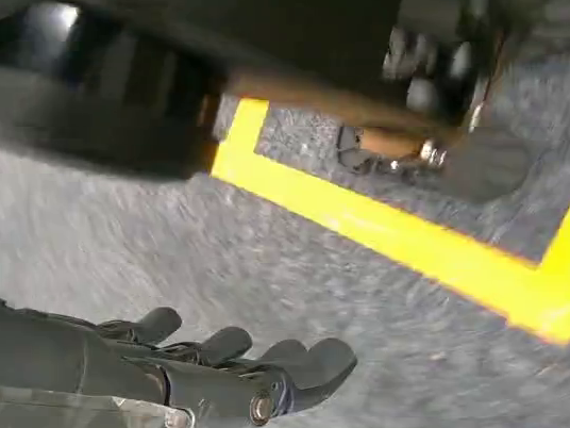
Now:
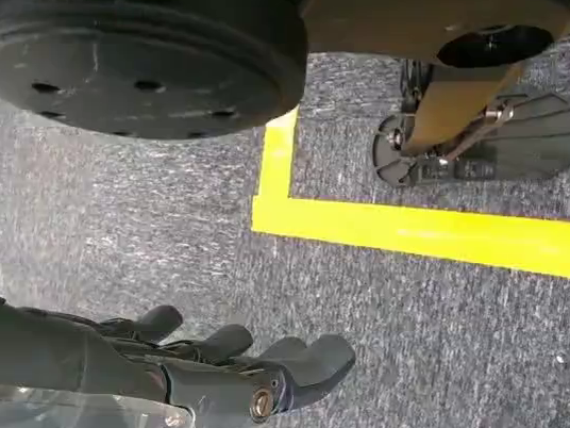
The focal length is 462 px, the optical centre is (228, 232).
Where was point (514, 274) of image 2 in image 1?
[424, 278]
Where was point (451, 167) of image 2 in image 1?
[400, 171]
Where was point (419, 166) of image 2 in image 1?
[374, 161]
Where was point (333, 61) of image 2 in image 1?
hidden
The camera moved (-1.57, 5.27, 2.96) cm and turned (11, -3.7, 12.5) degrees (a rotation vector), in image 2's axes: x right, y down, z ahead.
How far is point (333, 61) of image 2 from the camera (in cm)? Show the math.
Same point in image 1: hidden, so can't triangulate
Depth ≈ 61.5 cm
